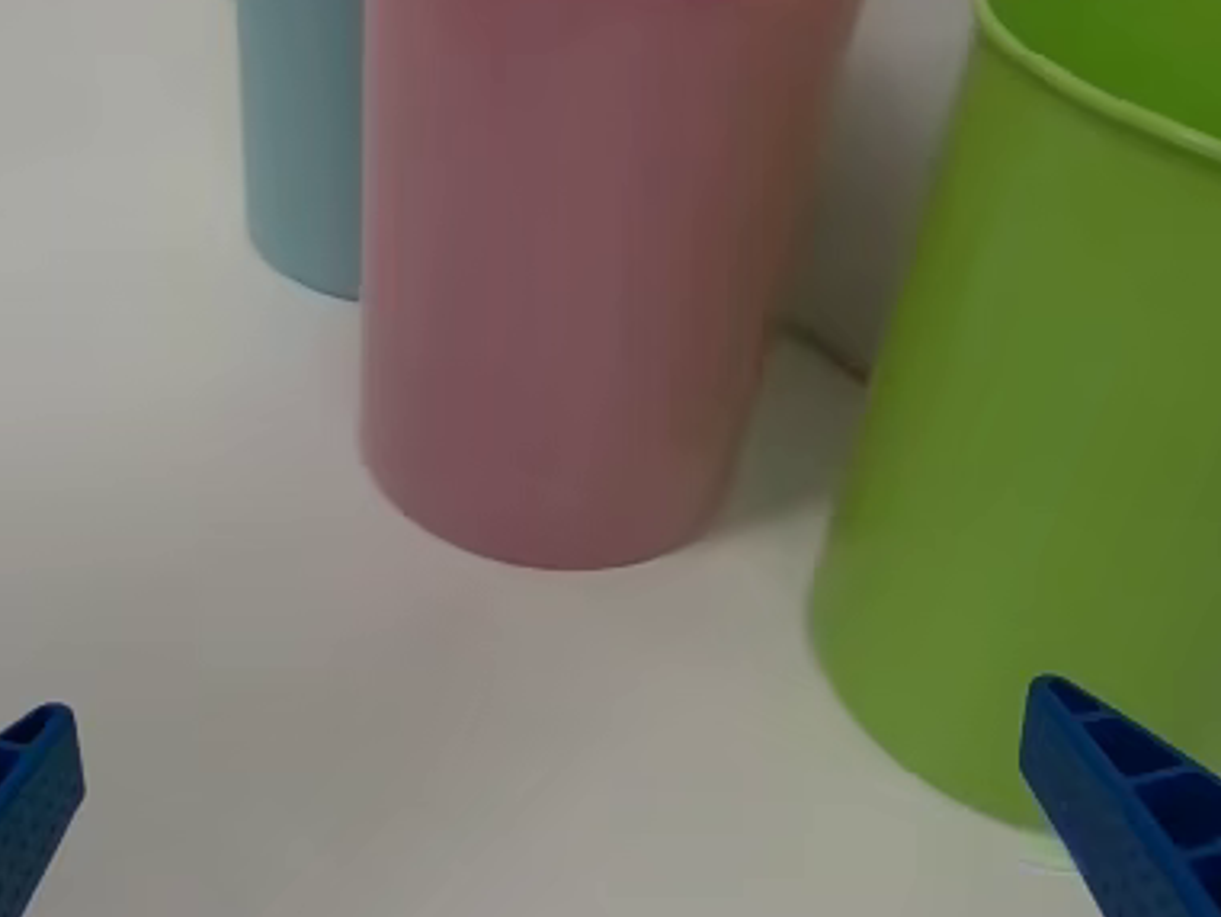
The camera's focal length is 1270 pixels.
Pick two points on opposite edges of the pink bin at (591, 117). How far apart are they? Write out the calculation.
Physical span: about 13.7 cm
Edges: (366, 189), (799, 189)
Apparent span = 799 - 366 = 433 px
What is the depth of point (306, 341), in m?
0.550
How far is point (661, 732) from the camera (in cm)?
39.9
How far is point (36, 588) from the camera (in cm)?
41.6
